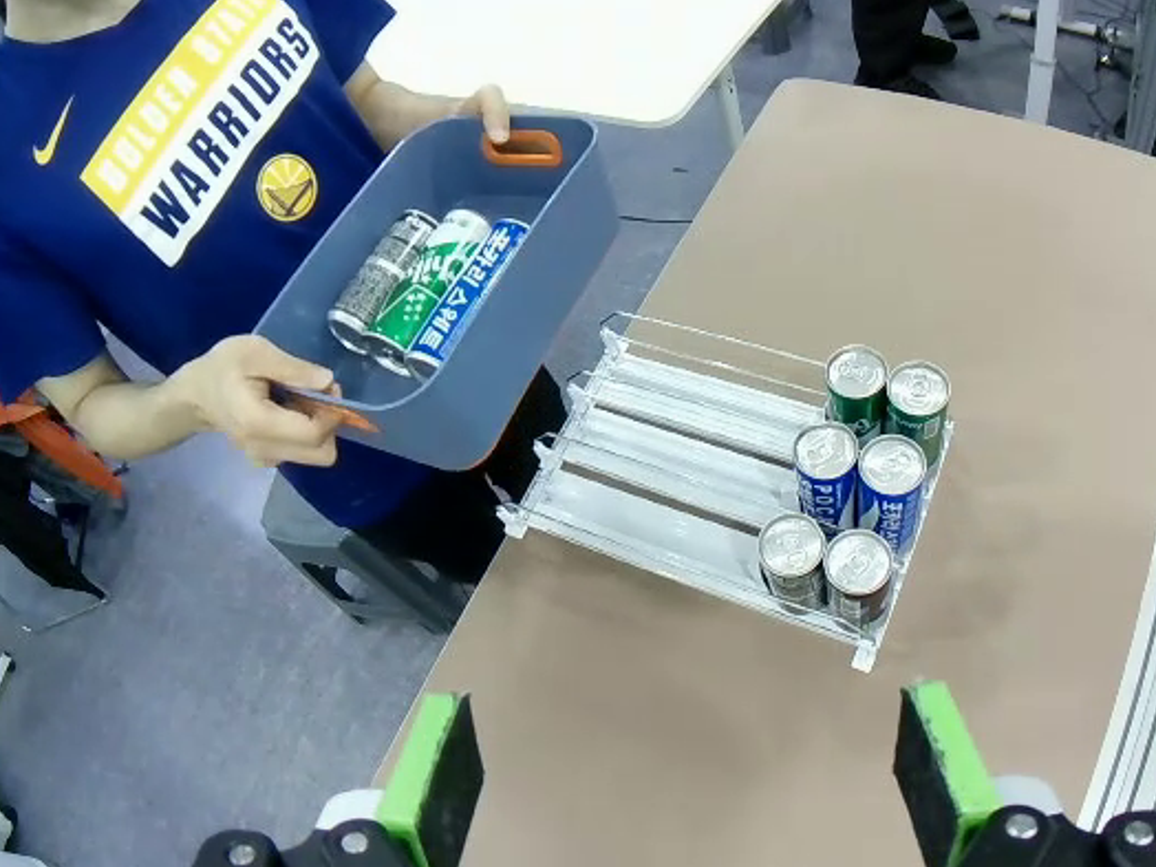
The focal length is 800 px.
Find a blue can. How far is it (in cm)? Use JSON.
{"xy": [826, 448], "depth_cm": 60.3}
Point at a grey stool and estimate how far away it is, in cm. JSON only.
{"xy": [409, 592], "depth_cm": 154.7}
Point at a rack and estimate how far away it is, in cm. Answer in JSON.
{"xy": [669, 466], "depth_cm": 77.7}
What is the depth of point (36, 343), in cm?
50.9
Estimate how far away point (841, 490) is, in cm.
61.2
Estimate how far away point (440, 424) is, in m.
0.527
